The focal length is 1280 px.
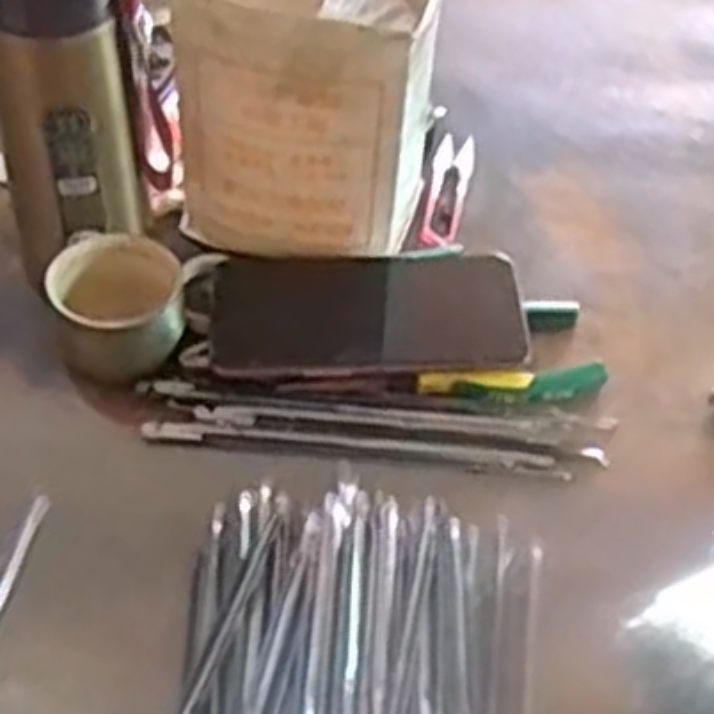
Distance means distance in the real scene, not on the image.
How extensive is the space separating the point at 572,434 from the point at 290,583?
0.166m

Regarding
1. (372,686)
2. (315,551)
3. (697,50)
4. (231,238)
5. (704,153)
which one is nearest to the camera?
(372,686)

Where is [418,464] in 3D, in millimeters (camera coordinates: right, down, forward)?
(29, 50, 599)

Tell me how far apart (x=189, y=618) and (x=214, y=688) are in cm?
3.8

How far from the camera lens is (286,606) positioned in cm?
52.9

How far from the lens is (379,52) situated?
0.576 meters

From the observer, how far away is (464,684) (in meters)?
0.512

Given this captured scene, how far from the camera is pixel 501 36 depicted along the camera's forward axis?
83.7 centimetres

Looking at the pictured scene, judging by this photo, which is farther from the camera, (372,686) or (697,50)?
(697,50)

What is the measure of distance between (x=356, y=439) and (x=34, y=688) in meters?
0.182

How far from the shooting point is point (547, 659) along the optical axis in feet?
1.752

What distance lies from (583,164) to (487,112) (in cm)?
6.9

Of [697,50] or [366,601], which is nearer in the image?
[366,601]

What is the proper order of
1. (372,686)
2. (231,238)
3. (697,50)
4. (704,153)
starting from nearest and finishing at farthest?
1. (372,686)
2. (231,238)
3. (704,153)
4. (697,50)

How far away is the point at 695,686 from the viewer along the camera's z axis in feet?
1.513

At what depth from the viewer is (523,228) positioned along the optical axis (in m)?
0.717

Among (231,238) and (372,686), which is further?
(231,238)

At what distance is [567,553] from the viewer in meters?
0.572

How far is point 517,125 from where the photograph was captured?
2.548ft

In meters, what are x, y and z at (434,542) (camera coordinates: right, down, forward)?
(0.033, 0.079, 0.547)

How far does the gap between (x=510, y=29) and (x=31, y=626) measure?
1.675 ft

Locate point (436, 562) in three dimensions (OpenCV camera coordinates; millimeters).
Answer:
(33, 86, 540)

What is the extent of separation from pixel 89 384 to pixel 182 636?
15.9 cm
